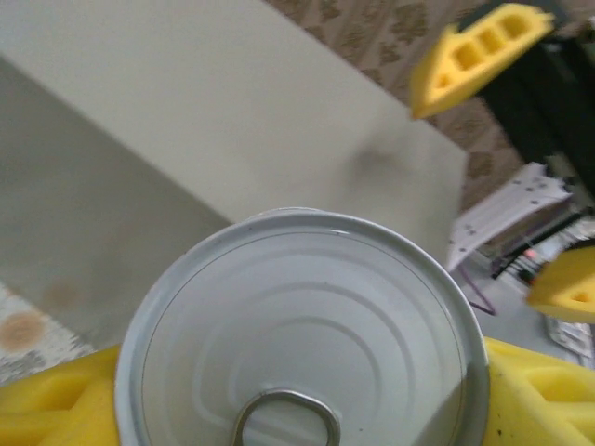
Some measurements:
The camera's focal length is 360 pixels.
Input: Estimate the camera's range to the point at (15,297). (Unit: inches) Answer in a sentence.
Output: From where the picture was taken, the point at (15,297) is about 16.1 in away.
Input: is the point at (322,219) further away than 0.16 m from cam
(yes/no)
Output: No
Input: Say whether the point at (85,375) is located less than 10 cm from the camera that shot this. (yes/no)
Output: Yes
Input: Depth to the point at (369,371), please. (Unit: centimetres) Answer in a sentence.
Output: The range from the camera to the point at (369,371) is 6.8 cm.
